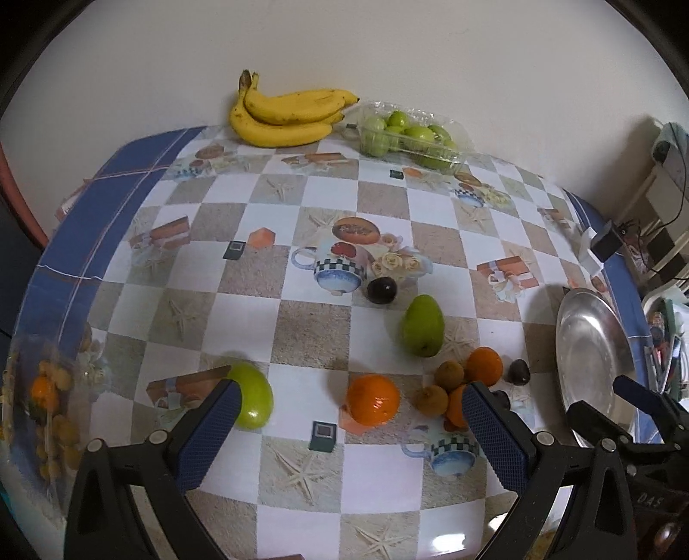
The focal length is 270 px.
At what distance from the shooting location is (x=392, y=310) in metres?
0.252

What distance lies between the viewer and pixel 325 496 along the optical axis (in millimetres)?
170

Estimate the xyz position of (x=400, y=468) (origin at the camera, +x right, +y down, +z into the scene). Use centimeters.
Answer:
(4.2, 13.6, 18.6)

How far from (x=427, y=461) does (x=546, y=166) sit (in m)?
0.640

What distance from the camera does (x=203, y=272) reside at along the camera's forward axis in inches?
9.71

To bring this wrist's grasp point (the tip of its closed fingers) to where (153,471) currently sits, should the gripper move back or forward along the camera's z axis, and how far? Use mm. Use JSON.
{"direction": "back", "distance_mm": 84}

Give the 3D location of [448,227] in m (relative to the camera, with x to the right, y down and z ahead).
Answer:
(0.128, -0.097, 0.313)

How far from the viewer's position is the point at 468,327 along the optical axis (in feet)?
0.829

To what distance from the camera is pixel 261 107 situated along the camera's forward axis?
1.024 feet

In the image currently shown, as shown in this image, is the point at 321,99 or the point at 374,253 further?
the point at 321,99

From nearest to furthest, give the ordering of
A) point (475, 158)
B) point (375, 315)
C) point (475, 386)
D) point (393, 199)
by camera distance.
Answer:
1. point (475, 386)
2. point (375, 315)
3. point (393, 199)
4. point (475, 158)

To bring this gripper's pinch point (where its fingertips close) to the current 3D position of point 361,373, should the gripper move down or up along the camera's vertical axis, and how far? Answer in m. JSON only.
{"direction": "down", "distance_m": 0.025}

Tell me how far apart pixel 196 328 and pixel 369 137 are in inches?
13.57

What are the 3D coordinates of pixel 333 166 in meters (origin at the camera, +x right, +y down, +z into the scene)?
(-0.022, -0.196, 0.343)

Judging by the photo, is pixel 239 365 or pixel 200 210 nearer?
pixel 239 365

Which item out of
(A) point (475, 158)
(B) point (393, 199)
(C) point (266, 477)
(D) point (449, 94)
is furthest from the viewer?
(A) point (475, 158)

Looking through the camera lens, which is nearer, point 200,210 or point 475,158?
point 200,210

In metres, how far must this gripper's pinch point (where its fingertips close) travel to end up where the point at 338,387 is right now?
0.091

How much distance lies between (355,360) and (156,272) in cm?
23.8

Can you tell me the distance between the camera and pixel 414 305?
228 millimetres

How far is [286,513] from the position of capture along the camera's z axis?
159 mm

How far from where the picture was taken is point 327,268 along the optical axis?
0.264 m

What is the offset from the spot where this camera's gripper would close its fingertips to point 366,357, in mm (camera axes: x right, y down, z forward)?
(16, 12, 98)

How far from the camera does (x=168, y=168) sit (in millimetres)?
324

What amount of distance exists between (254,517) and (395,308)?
0.231 metres

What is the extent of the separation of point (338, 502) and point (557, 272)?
416mm

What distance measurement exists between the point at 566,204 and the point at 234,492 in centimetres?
73.3
